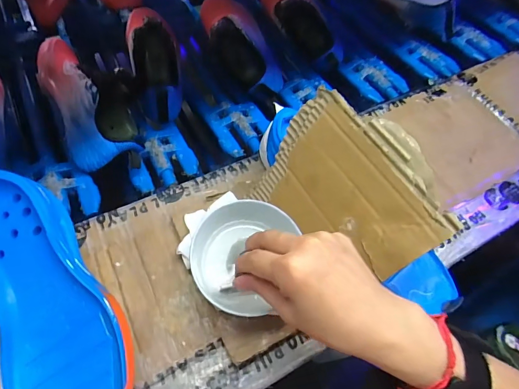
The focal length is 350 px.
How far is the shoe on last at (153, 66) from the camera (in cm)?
51.1
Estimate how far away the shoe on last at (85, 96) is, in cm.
51.1
